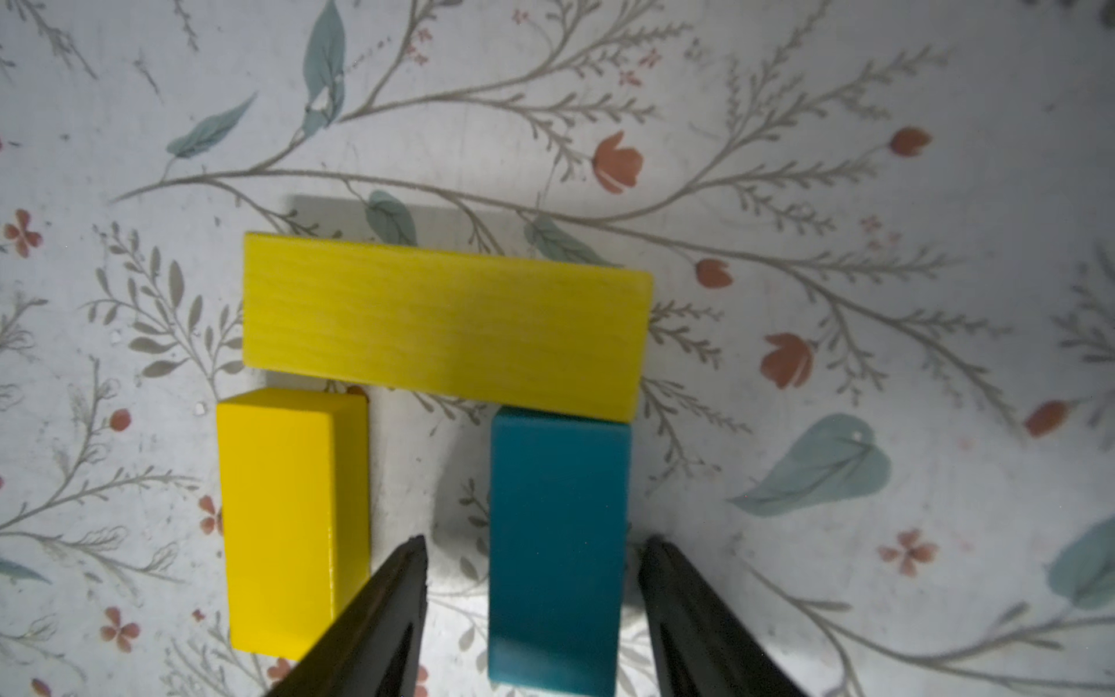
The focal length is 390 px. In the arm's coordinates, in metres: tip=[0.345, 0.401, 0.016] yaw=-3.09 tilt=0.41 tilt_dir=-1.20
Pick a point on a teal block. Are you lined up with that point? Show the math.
Teal block: pixel (558, 543)
Going straight down, the gripper lands at: (543, 564)
Offset right in the picture: about 0.005 m
Offset up in the picture: about 0.012 m
Picture right, in the arm's axes = (cos(yaw), sin(yaw)) = (cos(-3.09), sin(-3.09)) = (-0.999, -0.052)
Picture up, in the arm's axes = (-sin(yaw), cos(yaw)) = (0.052, -0.999)
Move = offset right * picture right + offset up * picture up = 0.005 * (-0.999, -0.052) + 0.012 * (0.052, -0.999) = (-0.004, -0.012) m
Goal = tip + move = (0.345, 0.401) + (-0.004, -0.012) = (0.341, 0.389) m
Length of the move = sqrt((-0.004)^2 + (-0.012)^2) = 0.013 m
Lined up (within 0.02 m)? 0.013 < 0.02, so yes
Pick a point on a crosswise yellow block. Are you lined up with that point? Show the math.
Crosswise yellow block: pixel (446, 319)
Going straight down, the gripper lands at: (543, 564)
Offset right in the picture: about -0.019 m
Offset up in the picture: about 0.056 m
Picture right, in the arm's axes = (cos(yaw), sin(yaw)) = (cos(-3.09), sin(-3.09)) = (-0.999, -0.052)
Picture up, in the arm's axes = (-sin(yaw), cos(yaw)) = (0.052, -0.999)
Move = offset right * picture right + offset up * picture up = -0.019 * (-0.999, -0.052) + 0.056 * (0.052, -0.999) = (0.022, -0.055) m
Goal = tip + move = (0.345, 0.401) + (0.022, -0.055) = (0.367, 0.346) m
Length of the move = sqrt(0.022^2 + (-0.055)^2) = 0.059 m
Lined up (within 0.02 m)? 0.059 >= 0.02, so no
